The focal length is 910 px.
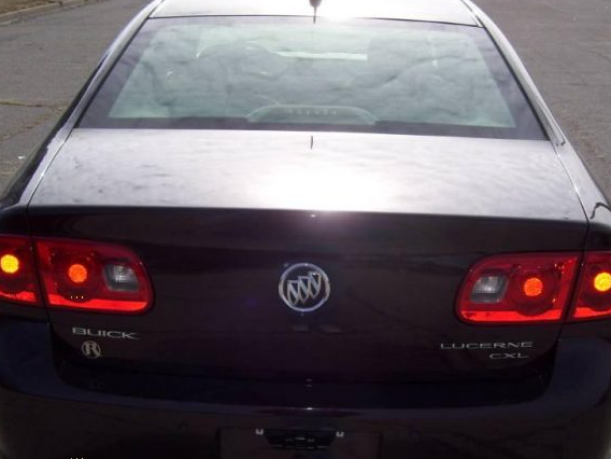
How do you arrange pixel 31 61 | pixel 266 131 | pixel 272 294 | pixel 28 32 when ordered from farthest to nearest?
pixel 28 32, pixel 31 61, pixel 266 131, pixel 272 294

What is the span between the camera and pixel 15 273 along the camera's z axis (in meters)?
2.26

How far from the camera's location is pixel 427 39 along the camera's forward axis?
3.36m

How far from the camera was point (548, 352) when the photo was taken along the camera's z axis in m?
2.24

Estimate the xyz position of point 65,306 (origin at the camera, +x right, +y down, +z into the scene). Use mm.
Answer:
(-593, 190, 2222)

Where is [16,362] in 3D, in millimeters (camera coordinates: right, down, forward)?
(-720, 331, 2240)

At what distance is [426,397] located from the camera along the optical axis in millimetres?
2165

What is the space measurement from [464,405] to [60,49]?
14102 mm

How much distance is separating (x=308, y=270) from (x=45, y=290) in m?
0.66

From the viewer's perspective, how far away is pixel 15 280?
89.1 inches

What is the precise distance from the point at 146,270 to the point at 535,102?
5.09 ft

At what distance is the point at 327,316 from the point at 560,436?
0.64 m

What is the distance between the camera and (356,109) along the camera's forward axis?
295cm

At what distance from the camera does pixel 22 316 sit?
2.26 metres

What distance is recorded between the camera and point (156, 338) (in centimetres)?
219

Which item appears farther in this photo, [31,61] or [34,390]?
[31,61]

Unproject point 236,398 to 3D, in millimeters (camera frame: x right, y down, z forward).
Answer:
(-165, 400, 2144)

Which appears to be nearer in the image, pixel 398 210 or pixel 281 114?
pixel 398 210

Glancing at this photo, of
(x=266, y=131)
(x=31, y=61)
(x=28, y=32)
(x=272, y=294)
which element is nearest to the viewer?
(x=272, y=294)

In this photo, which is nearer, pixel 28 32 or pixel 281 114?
pixel 281 114

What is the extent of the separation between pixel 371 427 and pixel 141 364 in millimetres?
581

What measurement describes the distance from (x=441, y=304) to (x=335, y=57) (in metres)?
1.36

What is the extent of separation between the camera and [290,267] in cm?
212
